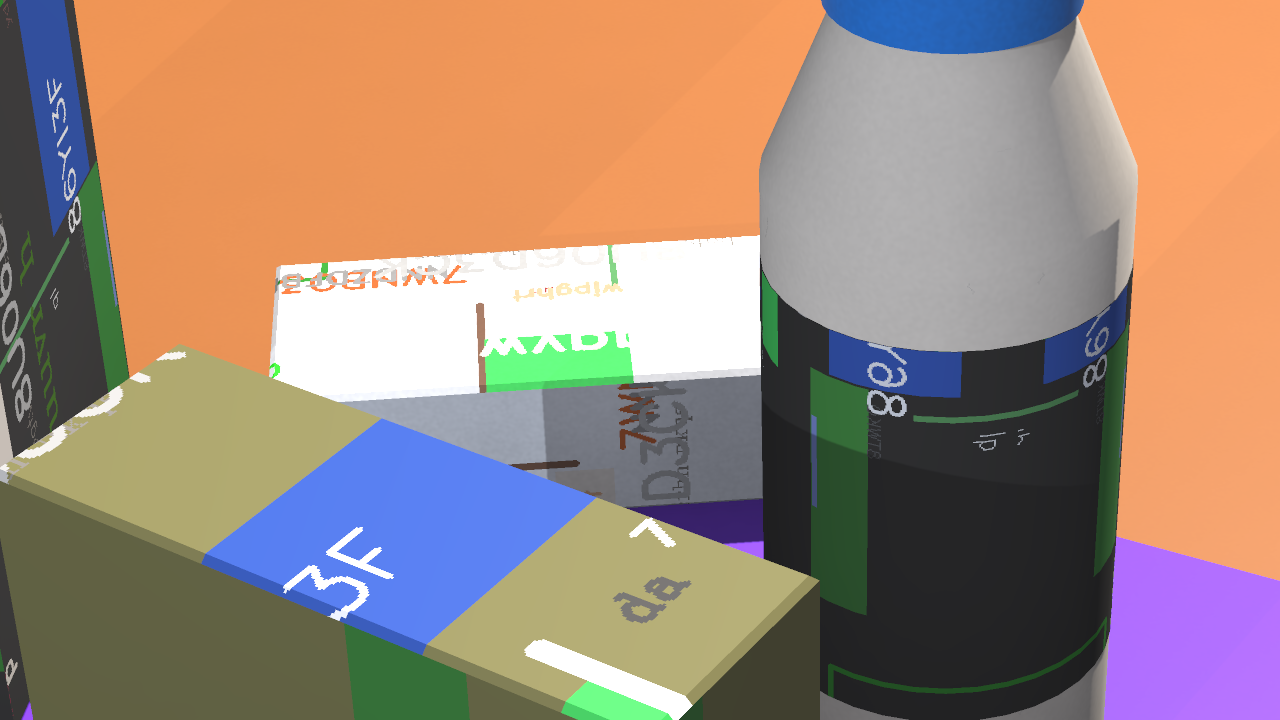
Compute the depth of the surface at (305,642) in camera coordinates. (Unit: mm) 303 millimeters
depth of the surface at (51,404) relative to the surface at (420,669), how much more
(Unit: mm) 118 millimeters
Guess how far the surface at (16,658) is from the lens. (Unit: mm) 401 millimeters
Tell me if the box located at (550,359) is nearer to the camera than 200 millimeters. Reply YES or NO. NO
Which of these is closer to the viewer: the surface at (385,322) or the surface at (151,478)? the surface at (151,478)
